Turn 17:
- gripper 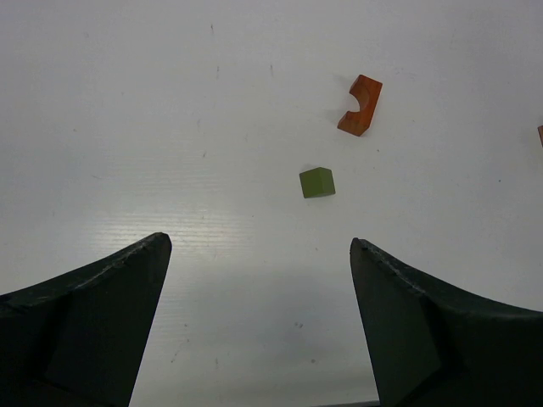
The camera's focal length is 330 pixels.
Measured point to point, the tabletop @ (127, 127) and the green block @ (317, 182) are 9 inches apart.
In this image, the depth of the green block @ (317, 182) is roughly 15 inches.
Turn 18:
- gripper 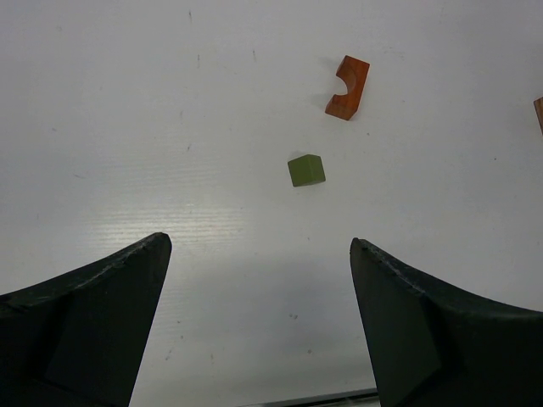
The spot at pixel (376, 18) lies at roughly 16 inches from the camera.
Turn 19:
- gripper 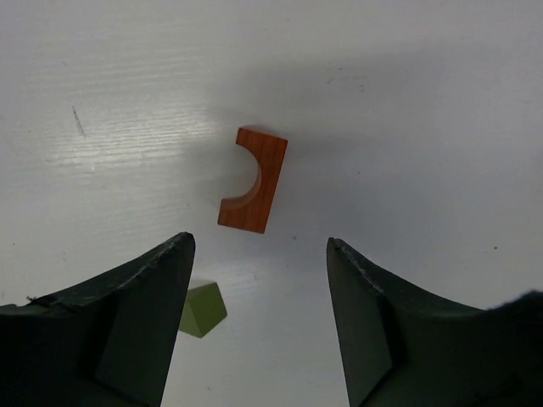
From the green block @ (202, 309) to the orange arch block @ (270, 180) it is 4 inches.
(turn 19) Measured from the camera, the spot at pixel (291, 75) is 8 inches away.
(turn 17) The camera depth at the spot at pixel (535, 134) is 17 inches.
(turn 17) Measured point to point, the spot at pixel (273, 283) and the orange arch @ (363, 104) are 9 inches apart.
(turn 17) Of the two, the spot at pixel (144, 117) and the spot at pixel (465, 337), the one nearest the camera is the spot at pixel (465, 337).
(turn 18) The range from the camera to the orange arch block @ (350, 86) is 15 inches.
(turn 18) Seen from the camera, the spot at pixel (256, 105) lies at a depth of 15 inches.
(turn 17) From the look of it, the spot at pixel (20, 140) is 14 inches from the camera.
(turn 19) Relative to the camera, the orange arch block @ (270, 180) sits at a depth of 8 inches.
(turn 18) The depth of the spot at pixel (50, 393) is 3 inches.
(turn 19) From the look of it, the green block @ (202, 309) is 9 inches from the camera.
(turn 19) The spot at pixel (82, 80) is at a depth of 8 inches.
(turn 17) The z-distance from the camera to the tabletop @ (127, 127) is 14 inches.
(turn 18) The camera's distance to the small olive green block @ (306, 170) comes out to 14 inches.
